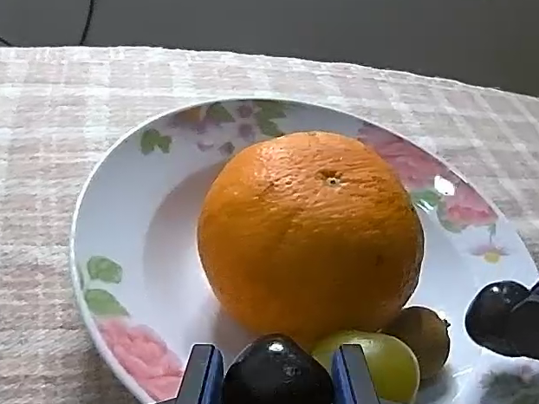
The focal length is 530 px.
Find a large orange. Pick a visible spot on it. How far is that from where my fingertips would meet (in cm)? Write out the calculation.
Where the fingertips would meet: at (276, 362), depth ~ 13.1 cm
Large orange: at (309, 231), depth ~ 14.6 cm
Forward = object depth - fingertip depth = 14.6 - 13.1 = 1.5 cm
Right of the fingertips ~ 0.9 cm
Down from the fingertips ~ -3.2 cm
Total distance = sqrt(forward**2 + right**2 + down**2) = sqrt(1.5**2 + 0.9**2 + (-3.2)**2) = 3.6 cm
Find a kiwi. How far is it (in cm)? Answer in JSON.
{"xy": [415, 326], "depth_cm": 17.2}
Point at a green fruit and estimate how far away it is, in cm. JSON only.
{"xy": [391, 361], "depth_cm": 13.7}
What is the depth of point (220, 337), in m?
0.176
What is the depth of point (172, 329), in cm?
16.4
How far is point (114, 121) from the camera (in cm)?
25.7
